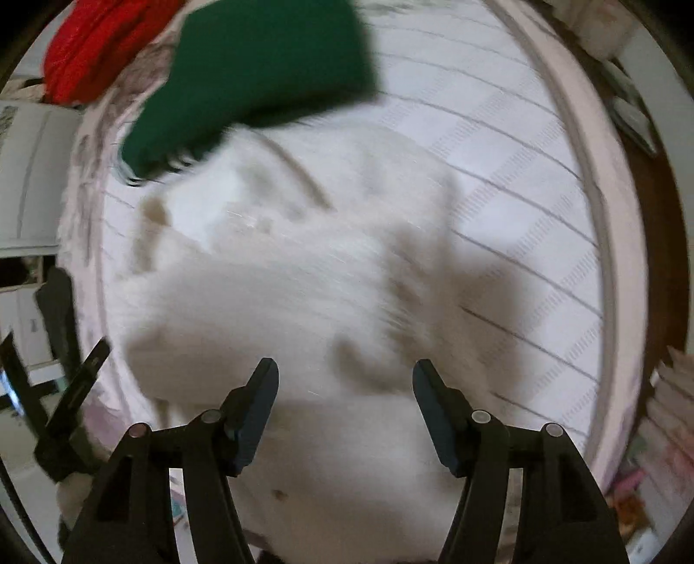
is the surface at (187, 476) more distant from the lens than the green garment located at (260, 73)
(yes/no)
No.
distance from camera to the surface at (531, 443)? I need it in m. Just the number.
0.060
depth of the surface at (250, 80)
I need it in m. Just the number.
0.170
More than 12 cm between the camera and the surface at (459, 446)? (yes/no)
No.
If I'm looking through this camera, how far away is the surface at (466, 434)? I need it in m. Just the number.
0.069
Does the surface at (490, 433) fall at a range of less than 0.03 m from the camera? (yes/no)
No.
